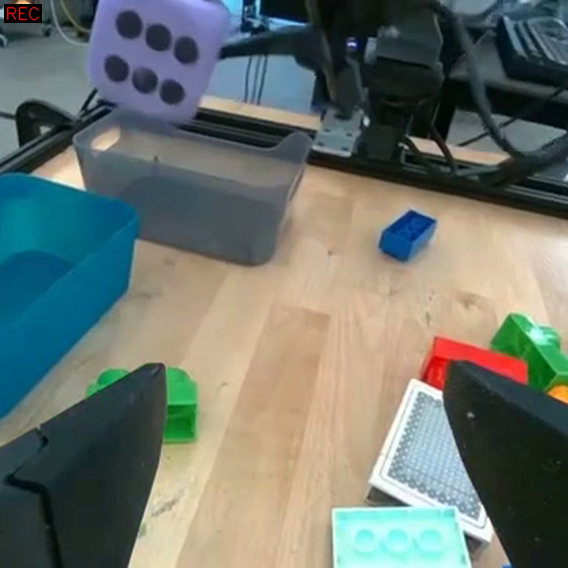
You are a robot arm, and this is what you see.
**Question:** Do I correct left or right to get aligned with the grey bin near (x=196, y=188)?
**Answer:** left

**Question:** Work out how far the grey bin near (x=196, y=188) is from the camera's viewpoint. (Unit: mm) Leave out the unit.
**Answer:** 420

